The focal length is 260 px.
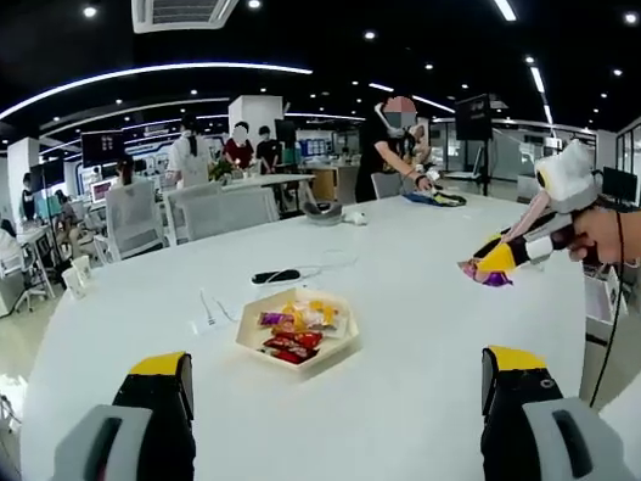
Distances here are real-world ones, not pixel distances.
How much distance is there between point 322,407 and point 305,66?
15.868ft

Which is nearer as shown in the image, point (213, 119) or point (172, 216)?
point (172, 216)

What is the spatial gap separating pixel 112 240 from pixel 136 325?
1603 millimetres

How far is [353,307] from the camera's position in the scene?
1.676 ft

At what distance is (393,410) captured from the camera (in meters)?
0.268

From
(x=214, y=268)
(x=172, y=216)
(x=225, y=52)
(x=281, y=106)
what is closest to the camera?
(x=214, y=268)

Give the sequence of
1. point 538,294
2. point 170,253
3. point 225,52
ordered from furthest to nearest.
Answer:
point 225,52
point 170,253
point 538,294

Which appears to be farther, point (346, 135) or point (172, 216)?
point (346, 135)

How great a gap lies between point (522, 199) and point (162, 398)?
548.4 centimetres

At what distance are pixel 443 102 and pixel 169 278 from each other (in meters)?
6.424

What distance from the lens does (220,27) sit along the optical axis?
179.3 cm

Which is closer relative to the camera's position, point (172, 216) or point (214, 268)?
point (214, 268)

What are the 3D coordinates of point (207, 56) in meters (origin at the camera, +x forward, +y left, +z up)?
(2.977, 1.819, 2.841)

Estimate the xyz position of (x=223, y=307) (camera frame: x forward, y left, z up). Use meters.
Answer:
(0.523, 0.214, -0.147)

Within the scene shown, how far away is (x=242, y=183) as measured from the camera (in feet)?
10.426

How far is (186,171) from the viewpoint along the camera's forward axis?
2129 millimetres

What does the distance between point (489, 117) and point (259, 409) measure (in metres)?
2.073

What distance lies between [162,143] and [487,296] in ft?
22.146

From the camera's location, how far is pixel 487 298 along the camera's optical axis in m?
0.473

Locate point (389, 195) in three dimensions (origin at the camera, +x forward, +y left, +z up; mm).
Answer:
(1668, -465, 302)

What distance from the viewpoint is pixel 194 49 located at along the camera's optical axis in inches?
104.97

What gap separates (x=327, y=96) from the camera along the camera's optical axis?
541.9 centimetres

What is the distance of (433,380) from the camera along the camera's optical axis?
0.305 meters
